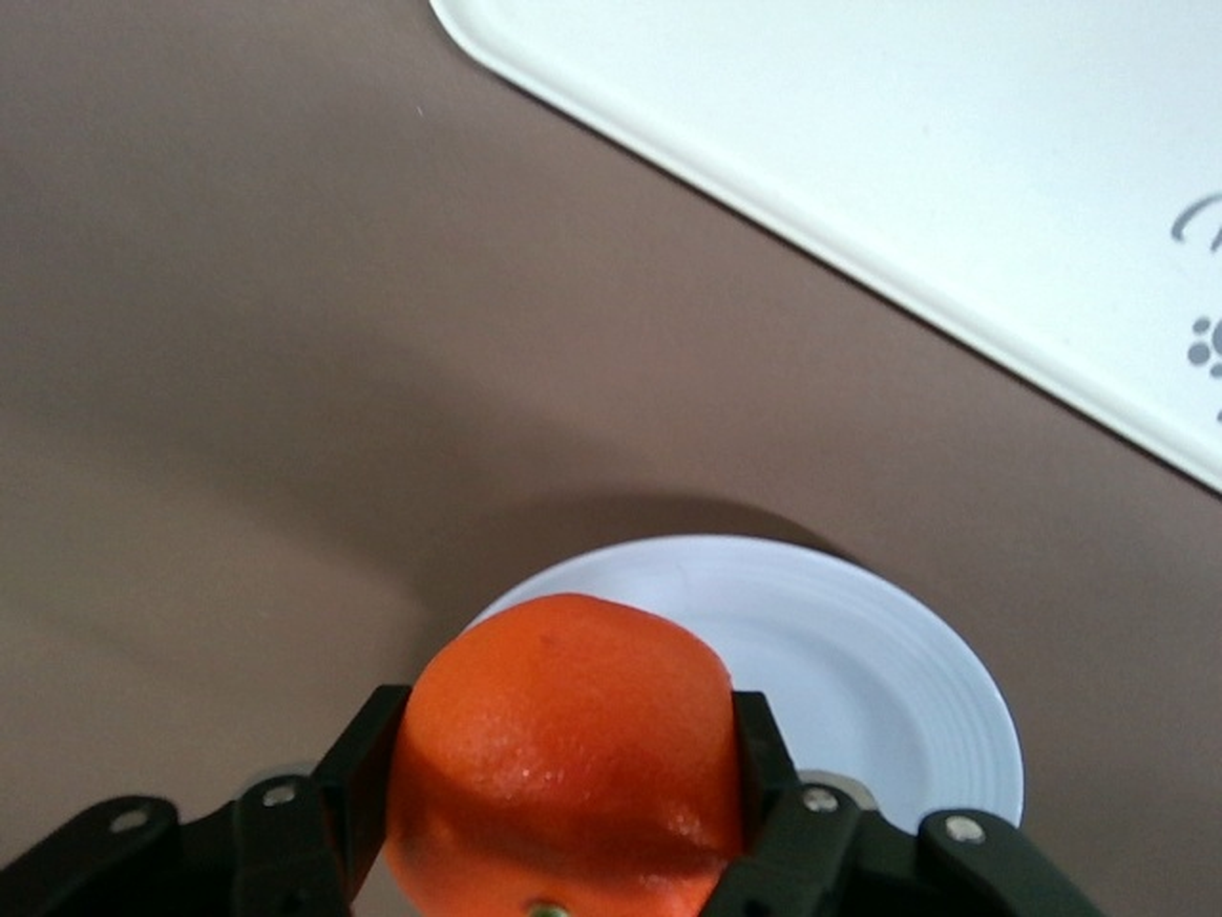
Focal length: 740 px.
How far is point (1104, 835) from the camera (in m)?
0.286
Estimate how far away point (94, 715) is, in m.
0.319
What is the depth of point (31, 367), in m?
0.265
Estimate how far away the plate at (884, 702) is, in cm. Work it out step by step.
True size ≈ 16.9 cm
Edge pixels: (580, 556), (1020, 764)
Size in pixels = √((1020 − 580)² + (764 − 556)²) = 487 px
Distance = focal length × true size ÷ size in pixels = 740 × 16.9 ÷ 487 = 25.7 cm
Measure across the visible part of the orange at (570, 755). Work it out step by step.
True size ≈ 6.1 cm
Edge pixels: (396, 755), (736, 755)
Size in pixels = 736 − 396 = 340 px
